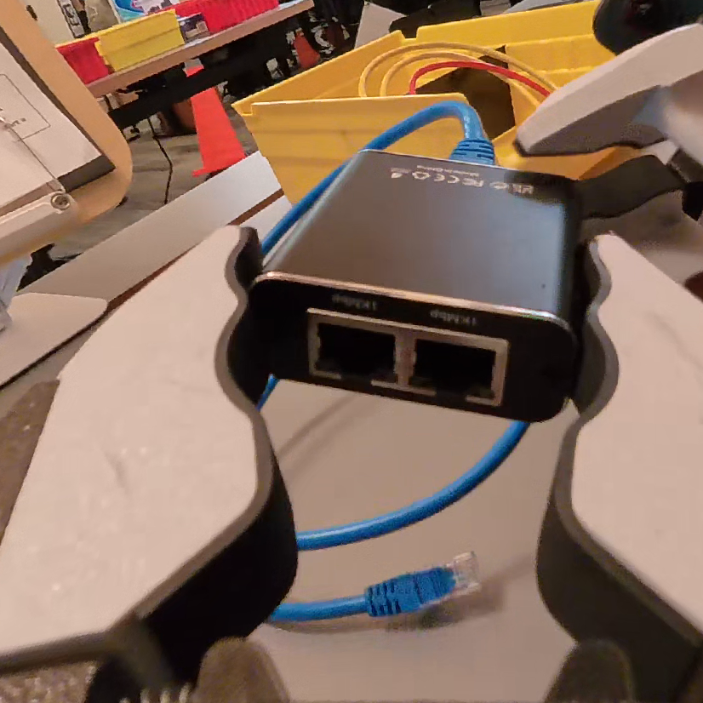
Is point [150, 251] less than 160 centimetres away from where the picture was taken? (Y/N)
Y
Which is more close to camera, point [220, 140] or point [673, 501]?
point [673, 501]
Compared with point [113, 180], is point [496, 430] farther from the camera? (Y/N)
N
